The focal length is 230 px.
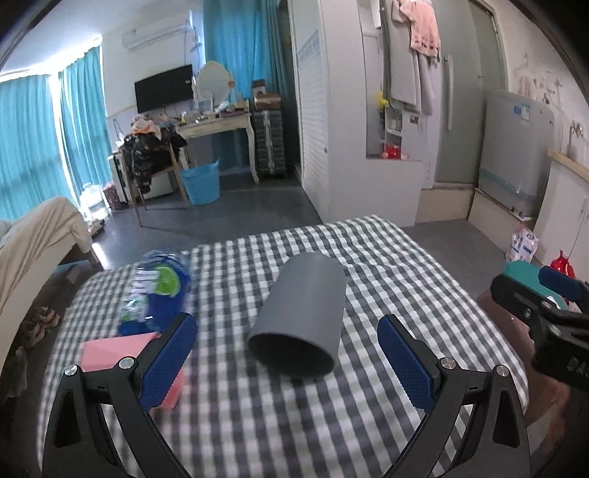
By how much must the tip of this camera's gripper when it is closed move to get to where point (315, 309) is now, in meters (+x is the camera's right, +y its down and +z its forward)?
(0.021, 0.007, 0.030)

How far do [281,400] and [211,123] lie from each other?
7.143 ft

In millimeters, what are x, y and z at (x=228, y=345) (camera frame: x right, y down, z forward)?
(-58, 93, 208)

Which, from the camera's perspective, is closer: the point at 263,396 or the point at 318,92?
the point at 263,396

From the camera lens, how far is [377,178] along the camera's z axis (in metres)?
1.103

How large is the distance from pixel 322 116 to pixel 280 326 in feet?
3.720

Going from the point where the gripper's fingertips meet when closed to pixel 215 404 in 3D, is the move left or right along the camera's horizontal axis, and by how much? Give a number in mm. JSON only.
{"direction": "left", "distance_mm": 60}

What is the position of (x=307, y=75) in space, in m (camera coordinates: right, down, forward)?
(0.138, -1.134, 1.124)

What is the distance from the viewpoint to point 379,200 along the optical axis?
118.2 cm

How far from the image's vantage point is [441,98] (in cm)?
86.1

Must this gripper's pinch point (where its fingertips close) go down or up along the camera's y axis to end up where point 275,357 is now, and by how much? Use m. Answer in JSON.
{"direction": "down", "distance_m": 0.058}

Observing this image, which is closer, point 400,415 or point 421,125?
point 400,415

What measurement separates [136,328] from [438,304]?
0.315 meters

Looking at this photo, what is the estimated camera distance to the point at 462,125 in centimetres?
96.2

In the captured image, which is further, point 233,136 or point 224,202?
point 233,136

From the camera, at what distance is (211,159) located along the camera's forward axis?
2.344 meters

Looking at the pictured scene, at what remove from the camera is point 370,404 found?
14.8cm

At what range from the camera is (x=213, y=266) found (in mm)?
311

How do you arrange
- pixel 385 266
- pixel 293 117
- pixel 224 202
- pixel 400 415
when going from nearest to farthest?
pixel 400 415 < pixel 385 266 < pixel 224 202 < pixel 293 117

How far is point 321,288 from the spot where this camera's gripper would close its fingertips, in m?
0.056

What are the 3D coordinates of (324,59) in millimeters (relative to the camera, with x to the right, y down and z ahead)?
(171, -877, 740)

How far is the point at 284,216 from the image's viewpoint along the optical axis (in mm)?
1560

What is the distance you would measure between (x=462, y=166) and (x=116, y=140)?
3580mm

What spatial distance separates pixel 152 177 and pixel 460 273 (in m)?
2.109

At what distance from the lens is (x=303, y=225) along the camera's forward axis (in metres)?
1.440

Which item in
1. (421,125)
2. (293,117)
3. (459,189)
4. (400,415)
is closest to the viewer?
(400,415)

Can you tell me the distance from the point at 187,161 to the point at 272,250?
218.8cm
